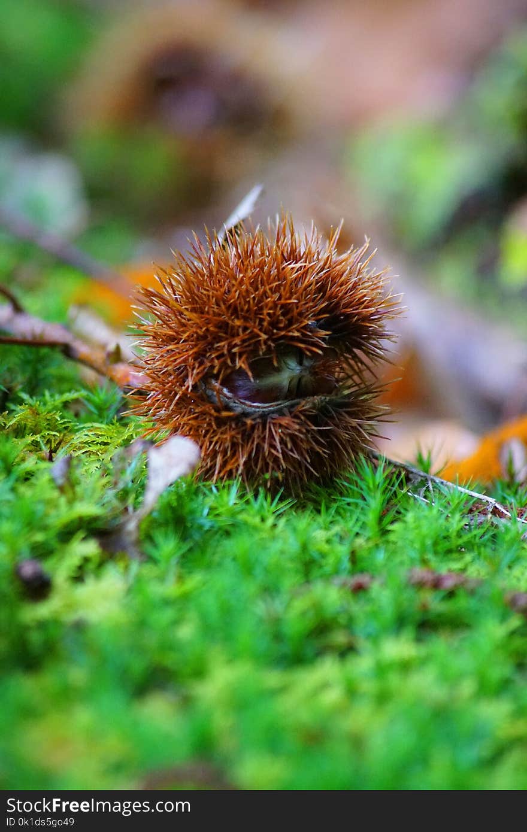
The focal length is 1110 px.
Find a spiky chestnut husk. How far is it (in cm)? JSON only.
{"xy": [267, 354], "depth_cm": 25.3}
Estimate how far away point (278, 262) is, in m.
0.253
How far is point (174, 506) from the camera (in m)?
0.239
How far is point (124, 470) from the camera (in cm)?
24.8
